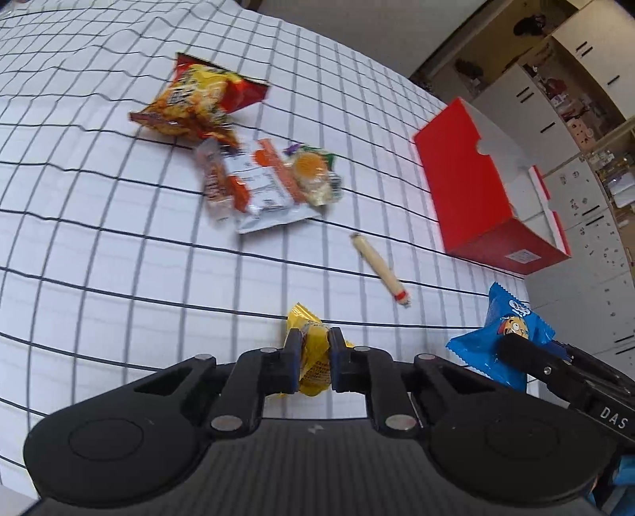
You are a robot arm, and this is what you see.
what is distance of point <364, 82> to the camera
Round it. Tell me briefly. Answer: The image puts point <364, 82> at a depth of 43cm.
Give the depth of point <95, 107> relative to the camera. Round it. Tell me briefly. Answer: The estimated depth of point <95, 107> from the camera is 20cm.
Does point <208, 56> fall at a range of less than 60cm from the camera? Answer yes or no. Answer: yes
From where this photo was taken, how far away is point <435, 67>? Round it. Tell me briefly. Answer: The depth of point <435, 67> is 240cm.
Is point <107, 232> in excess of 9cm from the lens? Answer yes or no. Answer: yes
